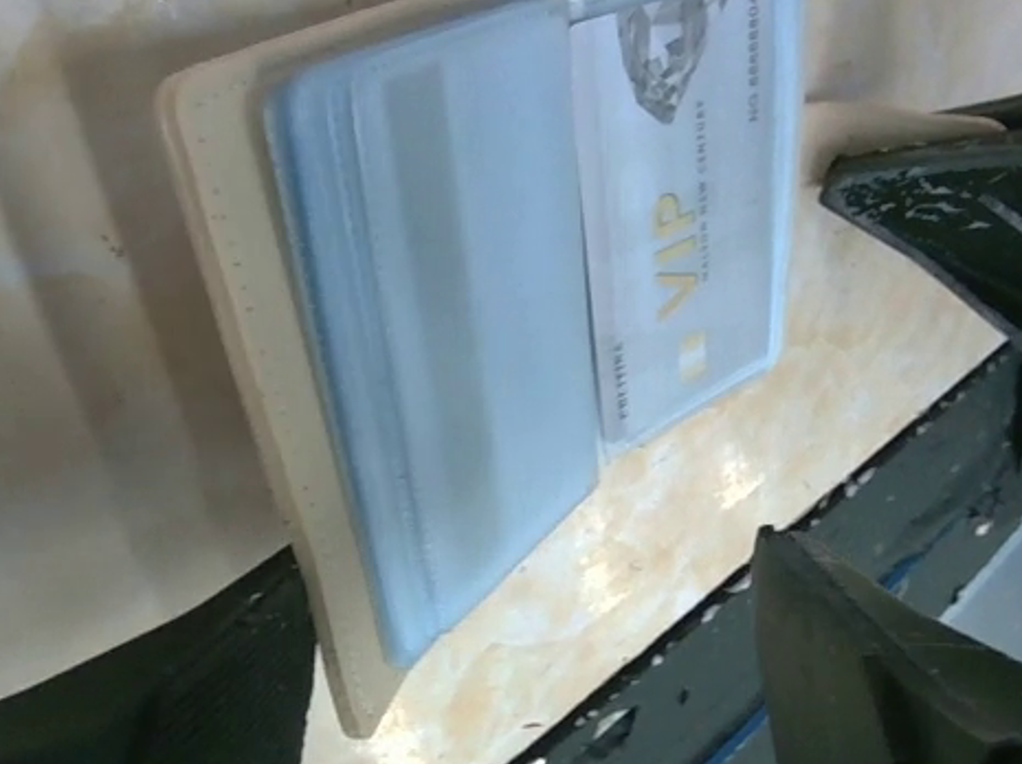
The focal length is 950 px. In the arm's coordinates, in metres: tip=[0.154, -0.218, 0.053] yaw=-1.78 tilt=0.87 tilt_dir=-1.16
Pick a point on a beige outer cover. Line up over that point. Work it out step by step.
Beige outer cover: at (209, 93)
Going straight down, the gripper lands at: (475, 514)
Offset right in the image ≈ -0.040 m
Offset up in the image ≈ 0.070 m
Image right, in the arm's axes = (cos(yaw), sin(yaw)) = (cos(-1.78), sin(-1.78)) = (-0.208, -0.978)
Image up, in the arm's axes = (-sin(yaw), cos(yaw)) = (0.978, -0.208)
Move = offset right × image right + offset up × image up = -0.040 × (-0.208, -0.978) + 0.070 × (0.978, -0.208) = (0.077, 0.025) m
Target = tip + move = (0.154, -0.218) + (0.077, 0.025) = (0.231, -0.193) m
Distance to move = √(0.077² + 0.025²) = 0.081 m
Already lined up (within 0.02 m)? 0.081 ≥ 0.02, so no
